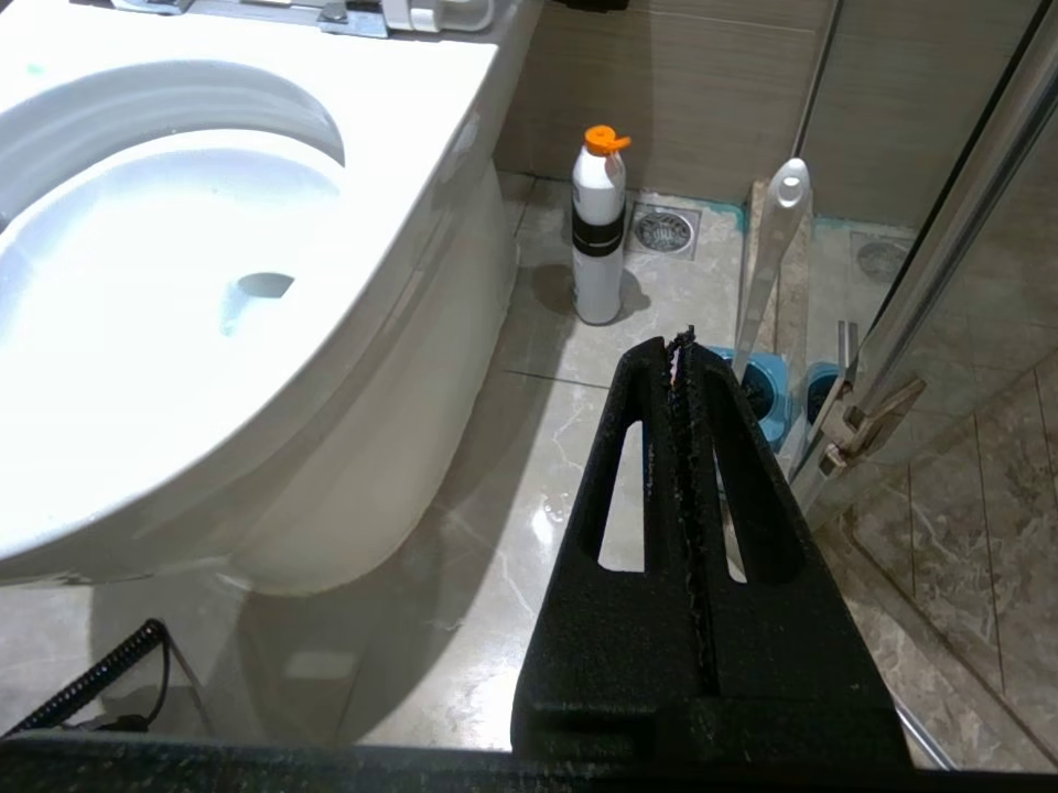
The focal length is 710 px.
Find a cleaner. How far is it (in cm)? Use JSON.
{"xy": [598, 226], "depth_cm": 78.9}
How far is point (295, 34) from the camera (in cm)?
53.6
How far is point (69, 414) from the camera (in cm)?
49.3
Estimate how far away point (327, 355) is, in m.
0.41
